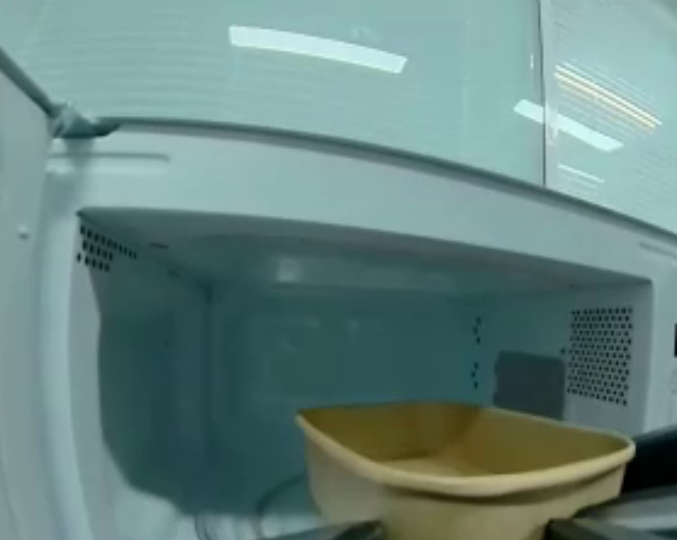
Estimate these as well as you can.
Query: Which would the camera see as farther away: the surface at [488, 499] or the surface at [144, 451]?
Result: the surface at [144, 451]
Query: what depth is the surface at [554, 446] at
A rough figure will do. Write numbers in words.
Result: twelve centimetres
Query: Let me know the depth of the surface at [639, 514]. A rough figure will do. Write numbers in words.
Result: six centimetres
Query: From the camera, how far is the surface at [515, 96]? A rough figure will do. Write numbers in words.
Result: sixty-two centimetres
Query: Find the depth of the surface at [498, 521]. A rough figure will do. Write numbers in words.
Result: seven centimetres
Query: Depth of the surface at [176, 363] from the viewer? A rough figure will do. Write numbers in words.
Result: thirty-two centimetres
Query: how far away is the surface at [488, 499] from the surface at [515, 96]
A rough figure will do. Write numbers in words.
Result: seventy-three centimetres
